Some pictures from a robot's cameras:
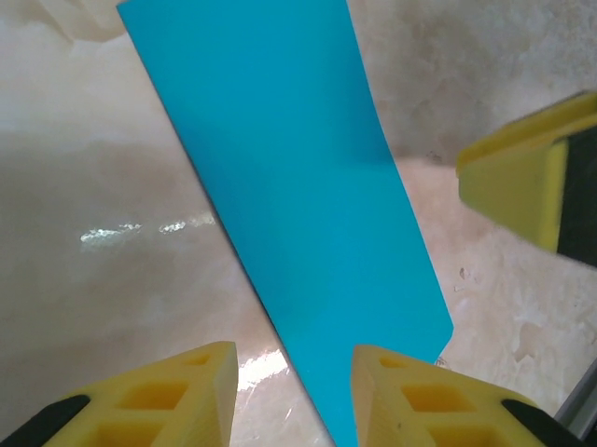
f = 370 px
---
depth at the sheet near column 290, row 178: 142 mm
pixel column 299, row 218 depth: 143 mm
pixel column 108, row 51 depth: 104 mm
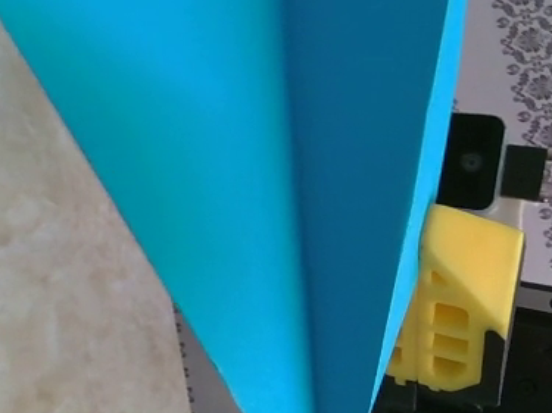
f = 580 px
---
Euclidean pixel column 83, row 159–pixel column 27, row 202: 106 mm
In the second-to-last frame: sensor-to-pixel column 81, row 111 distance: 100 mm
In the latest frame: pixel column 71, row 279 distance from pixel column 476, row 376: 372 mm
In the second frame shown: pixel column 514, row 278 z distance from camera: 157 mm
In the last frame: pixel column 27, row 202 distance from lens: 430 mm
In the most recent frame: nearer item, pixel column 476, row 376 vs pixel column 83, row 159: pixel column 476, row 376
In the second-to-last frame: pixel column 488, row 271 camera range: 230 mm
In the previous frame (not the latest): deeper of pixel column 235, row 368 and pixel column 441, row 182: pixel column 441, row 182
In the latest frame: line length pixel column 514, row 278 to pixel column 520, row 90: 614 mm
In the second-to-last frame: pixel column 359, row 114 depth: 166 mm
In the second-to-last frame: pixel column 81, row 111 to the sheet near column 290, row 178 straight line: 72 mm
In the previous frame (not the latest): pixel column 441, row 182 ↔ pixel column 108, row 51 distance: 170 mm
